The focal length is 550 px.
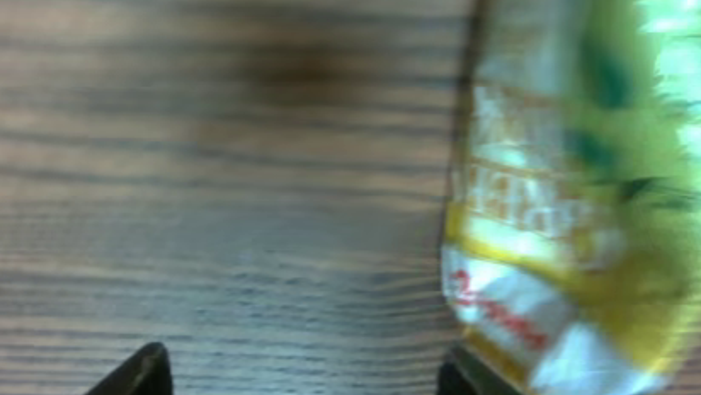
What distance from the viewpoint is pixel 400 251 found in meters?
0.148

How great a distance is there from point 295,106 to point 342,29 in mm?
21

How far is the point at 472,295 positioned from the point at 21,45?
121mm

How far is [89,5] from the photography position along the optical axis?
0.397ft

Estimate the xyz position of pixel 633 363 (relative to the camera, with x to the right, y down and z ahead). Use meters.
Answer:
(0.050, 0.029, 0.103)

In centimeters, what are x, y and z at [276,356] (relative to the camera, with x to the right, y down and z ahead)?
(-2.1, 4.4, 15.5)

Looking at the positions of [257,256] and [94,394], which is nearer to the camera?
[94,394]

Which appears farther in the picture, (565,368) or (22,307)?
(22,307)

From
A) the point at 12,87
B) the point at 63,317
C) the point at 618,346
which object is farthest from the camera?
the point at 63,317

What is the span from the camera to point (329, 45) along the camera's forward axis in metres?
0.129

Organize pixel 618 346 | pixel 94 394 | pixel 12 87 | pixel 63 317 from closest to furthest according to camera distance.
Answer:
1. pixel 94 394
2. pixel 618 346
3. pixel 12 87
4. pixel 63 317

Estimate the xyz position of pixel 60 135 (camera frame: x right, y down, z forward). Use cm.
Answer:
(-7.2, -1.5, 13.0)

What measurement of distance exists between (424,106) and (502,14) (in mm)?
28

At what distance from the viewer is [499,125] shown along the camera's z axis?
0.395 ft

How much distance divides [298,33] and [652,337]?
0.094 meters

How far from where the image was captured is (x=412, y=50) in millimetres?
131

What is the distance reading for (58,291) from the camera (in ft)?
0.470

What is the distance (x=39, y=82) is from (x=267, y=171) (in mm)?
59

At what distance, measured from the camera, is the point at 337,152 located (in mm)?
138

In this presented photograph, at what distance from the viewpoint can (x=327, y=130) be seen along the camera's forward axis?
13.6 centimetres

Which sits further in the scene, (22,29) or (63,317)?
(63,317)

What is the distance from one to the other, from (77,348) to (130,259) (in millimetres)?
32

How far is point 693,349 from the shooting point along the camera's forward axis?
166mm
